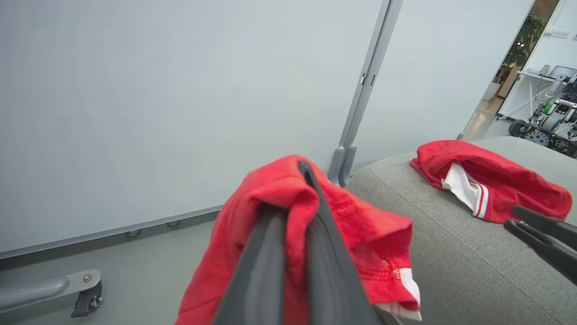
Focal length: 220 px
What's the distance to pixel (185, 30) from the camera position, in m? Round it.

0.40

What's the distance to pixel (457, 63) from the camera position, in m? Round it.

0.94

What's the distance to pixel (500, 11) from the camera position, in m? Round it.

0.92

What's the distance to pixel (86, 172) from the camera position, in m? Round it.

0.44

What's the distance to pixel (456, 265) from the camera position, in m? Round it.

0.35

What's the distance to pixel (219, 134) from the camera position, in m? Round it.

0.55

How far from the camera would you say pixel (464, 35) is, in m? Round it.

0.87

